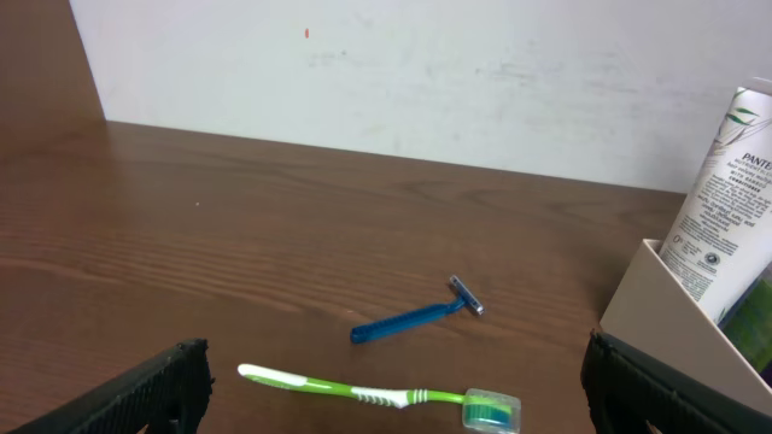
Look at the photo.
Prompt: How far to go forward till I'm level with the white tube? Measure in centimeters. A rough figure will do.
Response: About 14cm

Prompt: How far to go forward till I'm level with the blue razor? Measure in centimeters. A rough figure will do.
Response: About 17cm

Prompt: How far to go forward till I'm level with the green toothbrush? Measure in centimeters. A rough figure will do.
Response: About 10cm

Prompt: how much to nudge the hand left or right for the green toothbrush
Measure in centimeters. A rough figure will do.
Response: Right by 7cm

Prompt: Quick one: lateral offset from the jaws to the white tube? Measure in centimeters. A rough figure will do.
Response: Right by 21cm

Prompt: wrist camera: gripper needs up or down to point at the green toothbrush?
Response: Down

